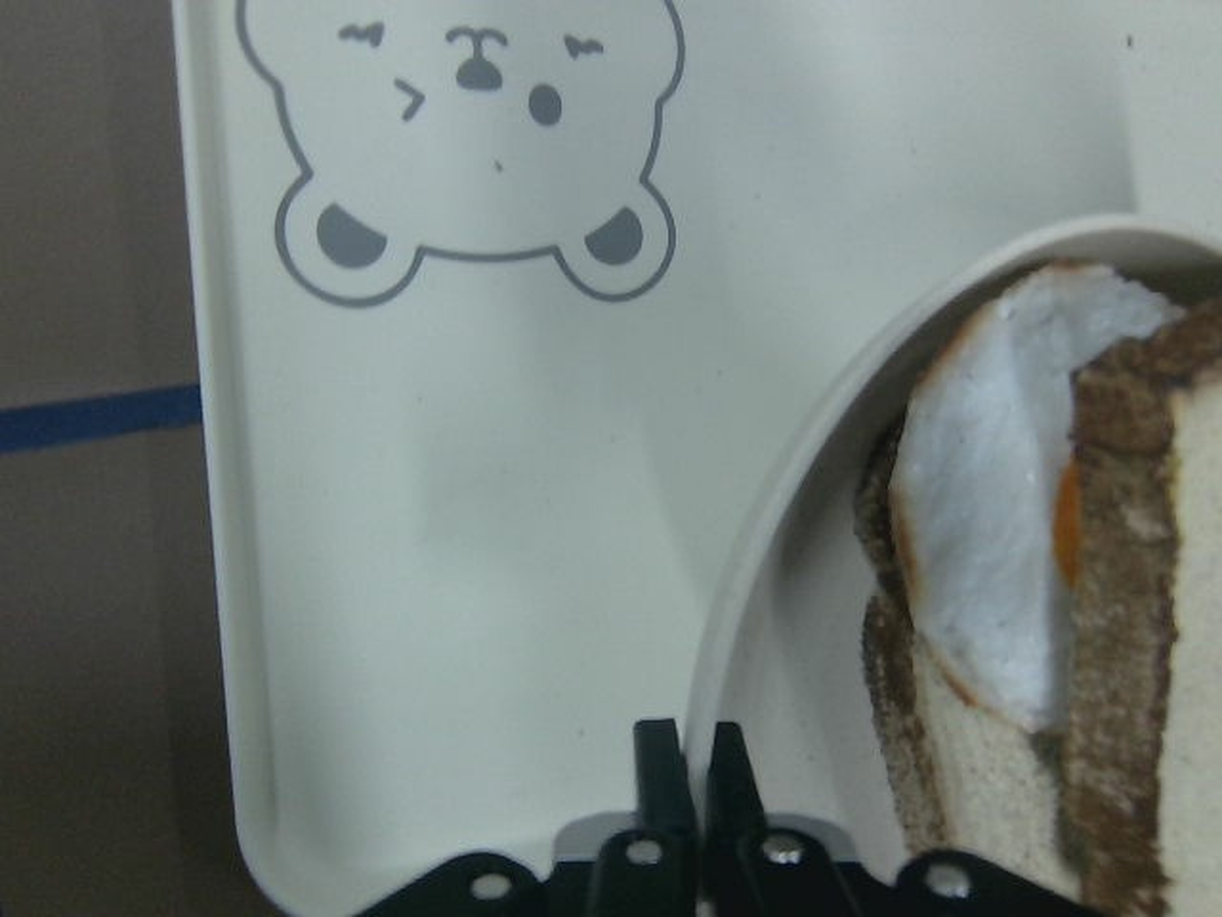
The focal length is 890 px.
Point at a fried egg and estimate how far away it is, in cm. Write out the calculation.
Location: (982, 478)
Edge pixels: (951, 682), (1070, 267)
Apparent size = √((1070 - 951)² + (682 - 267)²) = 432 px
Actual size ≈ 8.0 cm
Depth = focal length · actual size / apparent size = 890 · 8.0 / 432 = 16.5 cm
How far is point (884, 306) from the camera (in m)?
0.27
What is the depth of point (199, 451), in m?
0.22
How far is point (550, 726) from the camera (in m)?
0.24
